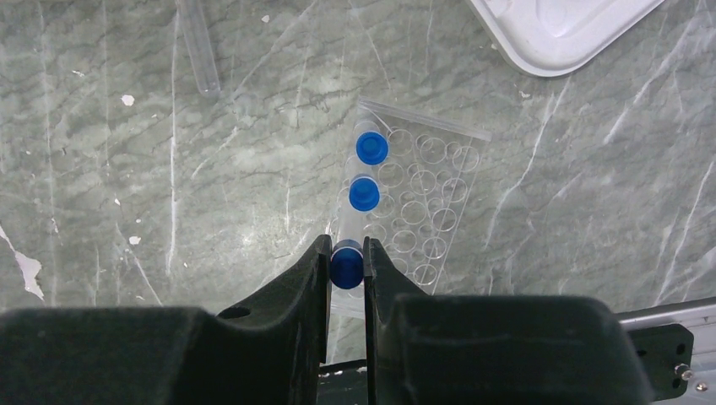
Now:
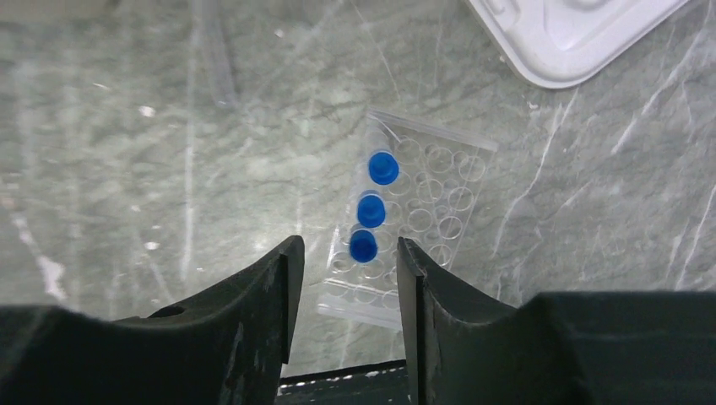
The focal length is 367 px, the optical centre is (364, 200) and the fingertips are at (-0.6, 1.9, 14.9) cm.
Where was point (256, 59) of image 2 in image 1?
[241, 46]
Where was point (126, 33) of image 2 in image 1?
[103, 17]
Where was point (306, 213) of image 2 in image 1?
[295, 206]
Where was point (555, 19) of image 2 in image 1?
[548, 6]
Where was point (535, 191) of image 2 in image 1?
[527, 181]
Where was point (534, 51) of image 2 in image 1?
[526, 38]
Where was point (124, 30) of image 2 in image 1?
[101, 14]
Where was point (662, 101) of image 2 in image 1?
[653, 90]
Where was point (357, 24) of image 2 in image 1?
[346, 9]
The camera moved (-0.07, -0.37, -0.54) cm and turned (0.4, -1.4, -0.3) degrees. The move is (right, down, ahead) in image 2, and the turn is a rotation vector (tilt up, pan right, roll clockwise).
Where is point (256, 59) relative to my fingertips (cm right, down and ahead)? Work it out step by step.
Match in image 1: (241, 46)
Lens distortion: small
Without the rotation = (241, 46) rotated by (-0.4, 1.4, 0.3) degrees = (252, 50)
Parallax in y = 50 - 59 = -9 px, too small to triangulate
Estimated depth ≈ 22.0 cm
Right of the camera = (x - centre x) · depth / focal length = (256 - 364) · 22.0 / 367 = -6.5 cm
Down from the camera = (y - centre y) · depth / focal length = (59 - 200) · 22.0 / 367 = -8.5 cm
Offset = (right, down, depth) - fingertips = (-6.5, -8.5, 22.0) - (-0.6, 1.9, 14.9) = (-5.9, -10.4, 7.1) cm
Between the fingers? no
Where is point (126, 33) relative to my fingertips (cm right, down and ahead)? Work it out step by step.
Match in image 1: (103, 17)
Lens distortion: small
Without the rotation = (103, 17) rotated by (-0.4, 1.4, 0.3) degrees = (118, 22)
Parallax in y = 22 - 33 = -11 px
Pixels from centre = 22 - 200 = -178 px
Depth = (focal length · move down - pixels from centre · move ahead) / parallax = (367 · (-0.37) - (-178) · (-0.54)) / (-11) = (-135.79 - 96.12) / (-11) = -231.91 / (-11) = 21.1 cm
Right of the camera ≈ -13.9 cm
Down from the camera ≈ -9.8 cm
Offset = (right, down, depth) - fingertips = (-13.9, -9.8, 21.1) - (-0.6, 1.9, 14.9) = (-13.3, -11.7, 6.2) cm
Between the fingers? no
